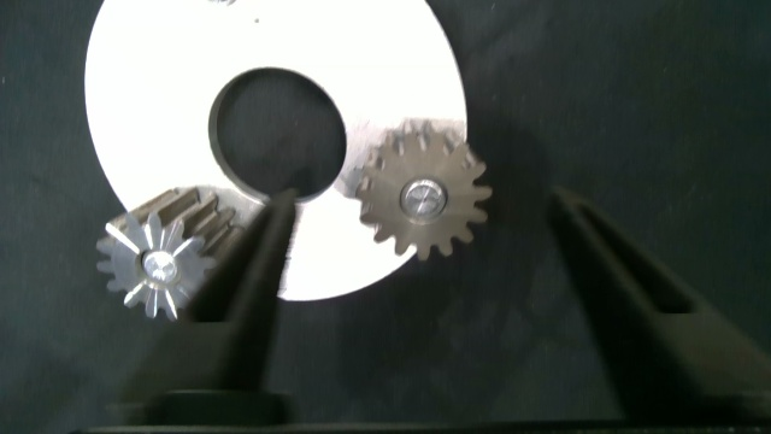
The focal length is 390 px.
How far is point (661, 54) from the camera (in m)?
0.138
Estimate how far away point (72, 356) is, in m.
0.193
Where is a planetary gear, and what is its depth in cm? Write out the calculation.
Location: (424, 198)
Endpoints: (369, 160), (472, 222)
Apparent size = √((472 - 369)² + (222 - 160)²) = 120 px
Physical size ≈ 4.0 cm
Distance = focal length × physical size / apparent size = 390 × 4.0 / 120 = 13.0 cm
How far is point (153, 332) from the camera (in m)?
0.187
